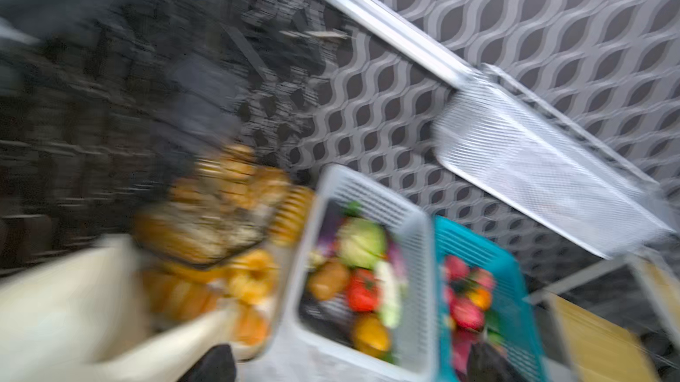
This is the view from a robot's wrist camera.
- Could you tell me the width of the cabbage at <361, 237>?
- around 9.6 cm
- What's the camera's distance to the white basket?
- around 61.9 cm
